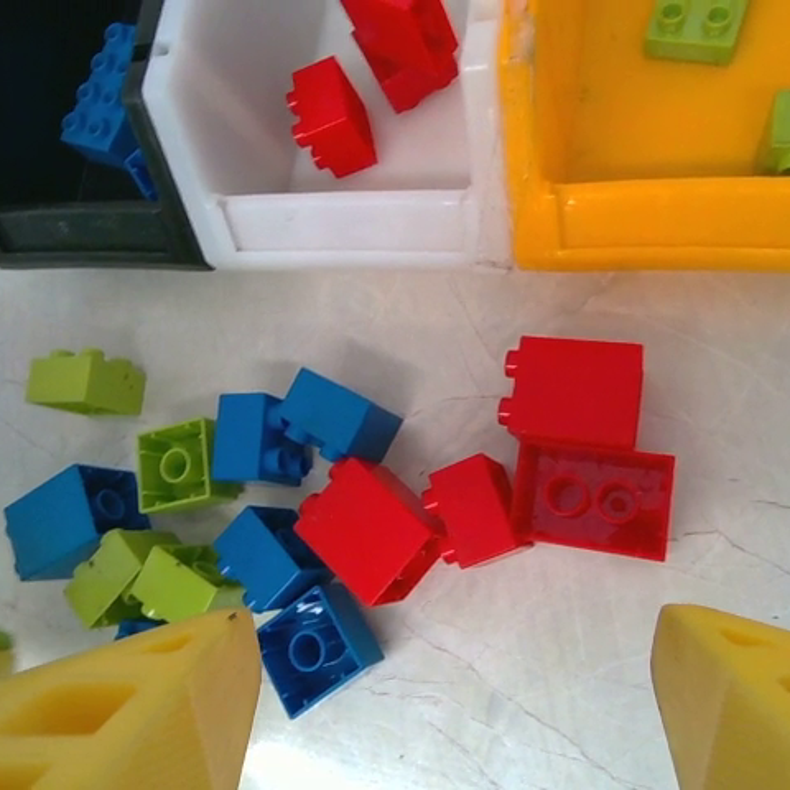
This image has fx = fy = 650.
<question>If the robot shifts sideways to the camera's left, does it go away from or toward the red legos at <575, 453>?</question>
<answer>Away from</answer>
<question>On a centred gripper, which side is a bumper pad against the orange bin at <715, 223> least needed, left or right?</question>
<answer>Left</answer>
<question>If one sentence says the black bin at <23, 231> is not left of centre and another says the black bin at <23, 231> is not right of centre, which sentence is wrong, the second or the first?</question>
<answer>The first</answer>
